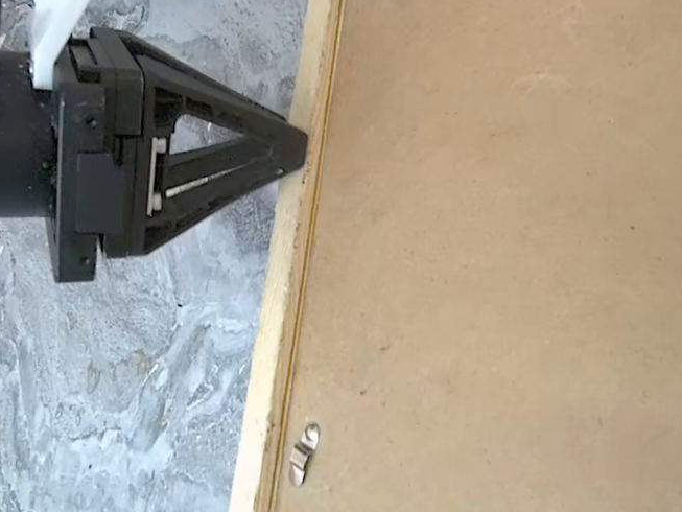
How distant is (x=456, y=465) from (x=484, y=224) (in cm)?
7.6

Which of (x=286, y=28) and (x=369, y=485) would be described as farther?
(x=286, y=28)

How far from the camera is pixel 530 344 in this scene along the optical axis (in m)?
0.233

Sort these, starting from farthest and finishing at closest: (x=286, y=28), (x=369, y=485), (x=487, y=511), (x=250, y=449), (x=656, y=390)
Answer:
(x=286, y=28) → (x=250, y=449) → (x=369, y=485) → (x=487, y=511) → (x=656, y=390)

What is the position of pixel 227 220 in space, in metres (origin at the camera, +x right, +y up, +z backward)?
(-0.059, 0.017, -0.342)

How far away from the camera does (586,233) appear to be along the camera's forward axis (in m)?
0.229

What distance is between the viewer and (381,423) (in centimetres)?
25.8

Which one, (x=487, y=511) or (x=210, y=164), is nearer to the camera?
(x=487, y=511)

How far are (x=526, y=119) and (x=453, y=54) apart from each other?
0.043 m

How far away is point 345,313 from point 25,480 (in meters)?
0.242

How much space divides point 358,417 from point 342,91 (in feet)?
0.422

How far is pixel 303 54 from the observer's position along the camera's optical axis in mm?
319

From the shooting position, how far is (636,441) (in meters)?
0.211

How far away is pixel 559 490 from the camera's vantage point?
0.722 feet

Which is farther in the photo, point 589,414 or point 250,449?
point 250,449

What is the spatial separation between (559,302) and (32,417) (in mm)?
319

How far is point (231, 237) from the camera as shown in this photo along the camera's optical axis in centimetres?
33.8

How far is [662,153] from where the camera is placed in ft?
0.725

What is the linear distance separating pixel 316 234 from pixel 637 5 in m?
0.140

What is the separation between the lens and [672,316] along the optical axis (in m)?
0.212

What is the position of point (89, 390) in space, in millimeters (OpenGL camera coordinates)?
(-141, -69, -380)

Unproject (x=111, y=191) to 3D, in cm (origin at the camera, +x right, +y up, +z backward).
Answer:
(-7.7, 2.0, -22.4)

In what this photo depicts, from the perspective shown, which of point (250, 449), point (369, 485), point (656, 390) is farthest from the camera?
point (250, 449)
